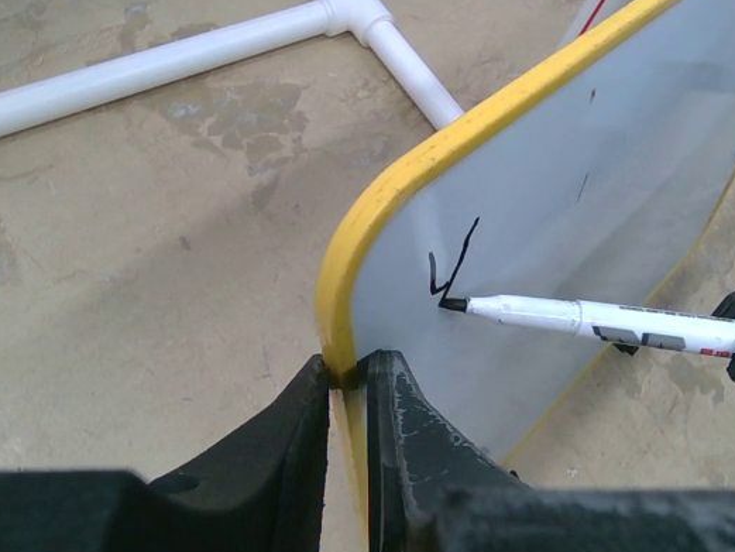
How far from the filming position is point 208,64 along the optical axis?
44.3 cm

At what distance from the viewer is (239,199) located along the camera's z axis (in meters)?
0.417

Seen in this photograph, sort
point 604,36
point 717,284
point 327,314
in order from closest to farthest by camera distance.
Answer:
1. point 327,314
2. point 604,36
3. point 717,284

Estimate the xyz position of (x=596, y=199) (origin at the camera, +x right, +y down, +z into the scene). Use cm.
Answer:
(7.8, -2.6, 20.3)

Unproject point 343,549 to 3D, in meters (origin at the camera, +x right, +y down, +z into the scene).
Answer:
(-0.013, 0.152, 0.339)

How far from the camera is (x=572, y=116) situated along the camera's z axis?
151 mm

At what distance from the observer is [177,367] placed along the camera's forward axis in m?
0.363

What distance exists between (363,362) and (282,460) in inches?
2.15

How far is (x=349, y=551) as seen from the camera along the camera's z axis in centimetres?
34.0

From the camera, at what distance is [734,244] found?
1.618 feet

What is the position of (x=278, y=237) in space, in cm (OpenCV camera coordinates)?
(-6.0, -2.6, 41.2)

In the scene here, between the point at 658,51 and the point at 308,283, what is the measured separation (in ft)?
0.892

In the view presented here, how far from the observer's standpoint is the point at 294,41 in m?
0.480

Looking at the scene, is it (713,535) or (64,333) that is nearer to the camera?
(713,535)

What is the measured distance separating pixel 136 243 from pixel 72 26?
0.617 ft

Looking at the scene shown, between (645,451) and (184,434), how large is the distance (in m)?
0.297

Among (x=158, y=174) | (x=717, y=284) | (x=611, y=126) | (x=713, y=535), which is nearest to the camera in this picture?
(x=713, y=535)

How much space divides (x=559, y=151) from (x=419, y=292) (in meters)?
0.055

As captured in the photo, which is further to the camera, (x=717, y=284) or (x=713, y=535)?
(x=717, y=284)

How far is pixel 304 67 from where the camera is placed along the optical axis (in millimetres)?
477

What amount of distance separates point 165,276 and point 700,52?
313mm

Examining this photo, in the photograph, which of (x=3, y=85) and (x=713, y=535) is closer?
(x=713, y=535)

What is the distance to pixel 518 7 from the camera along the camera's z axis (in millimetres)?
560
